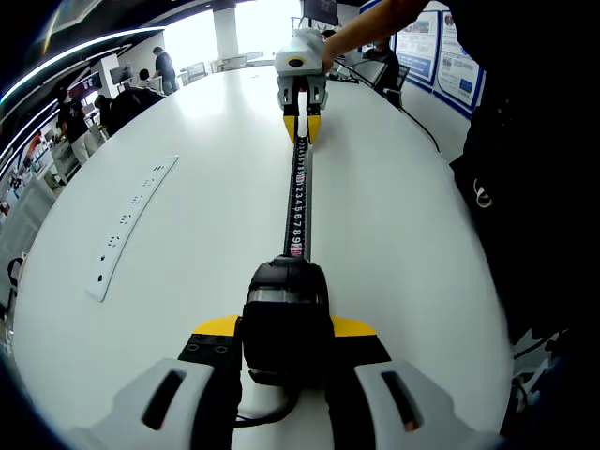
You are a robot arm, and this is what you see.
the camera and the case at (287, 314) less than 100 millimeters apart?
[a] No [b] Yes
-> b
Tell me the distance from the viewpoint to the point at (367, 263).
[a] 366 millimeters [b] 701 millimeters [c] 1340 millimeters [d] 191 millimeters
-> d
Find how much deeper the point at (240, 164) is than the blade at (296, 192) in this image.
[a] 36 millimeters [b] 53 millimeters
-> b
